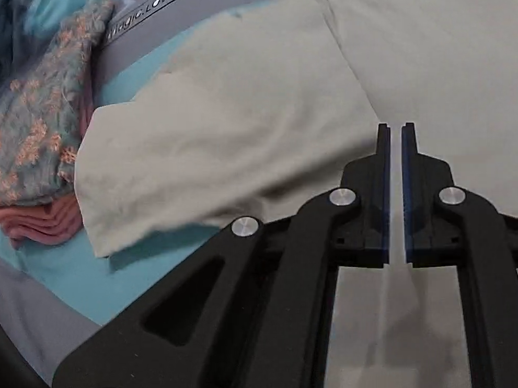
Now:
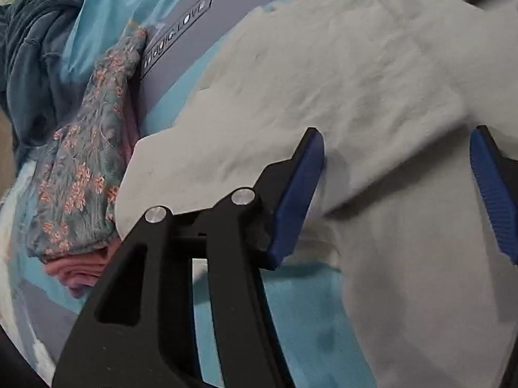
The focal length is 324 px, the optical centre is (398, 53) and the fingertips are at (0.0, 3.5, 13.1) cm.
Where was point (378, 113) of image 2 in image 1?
[310, 120]
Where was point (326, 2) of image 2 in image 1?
[285, 19]
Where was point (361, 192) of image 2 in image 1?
[288, 180]
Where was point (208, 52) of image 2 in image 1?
[174, 39]
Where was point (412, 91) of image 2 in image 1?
[339, 107]
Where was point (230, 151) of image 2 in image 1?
[185, 133]
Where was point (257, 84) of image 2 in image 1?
[217, 79]
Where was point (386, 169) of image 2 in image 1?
[309, 164]
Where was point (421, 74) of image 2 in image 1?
[349, 95]
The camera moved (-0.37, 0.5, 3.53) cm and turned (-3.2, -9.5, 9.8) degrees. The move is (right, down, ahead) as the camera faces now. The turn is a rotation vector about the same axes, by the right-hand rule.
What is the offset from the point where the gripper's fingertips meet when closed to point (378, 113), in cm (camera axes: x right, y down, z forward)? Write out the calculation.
Match in image 1: (310, 120)
Lens distortion: small
Without the rotation = (310, 120) rotated by (3.2, 9.5, -9.8) degrees = (377, 109)
Parallax in y = 109 - 113 = -4 px, too small to triangulate
Depth by eye: about 13.2 cm
Right of the camera = (x - centre x) * depth / focal length = (378 - 398) * 13.2 / 324 = -0.8 cm
Down from the camera = (y - centre y) * depth / focal length = (113 - 53) * 13.2 / 324 = 2.4 cm
Offset = (right, down, depth) - fingertips = (-0.8, 2.4, 13.2) - (0.0, 3.5, 13.1) = (-0.8, -1.1, 0.1) cm
Would the fingertips close on that exact spot? yes
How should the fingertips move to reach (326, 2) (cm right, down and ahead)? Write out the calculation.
Match in image 1: (285, 19)
Lens distortion: too large to triangulate
Depth by eye: about 18.9 cm
Right of the camera = (x - centre x) * depth / focal length = (326 - 398) * 18.9 / 324 = -4.2 cm
Down from the camera = (y - centre y) * depth / focal length = (2 - 53) * 18.9 / 324 = -3.0 cm
Offset = (right, down, depth) - fingertips = (-4.2, -3.0, 18.9) - (0.0, 3.5, 13.1) = (-4.2, -6.5, 5.8) cm
Would the fingertips close on that exact spot? no
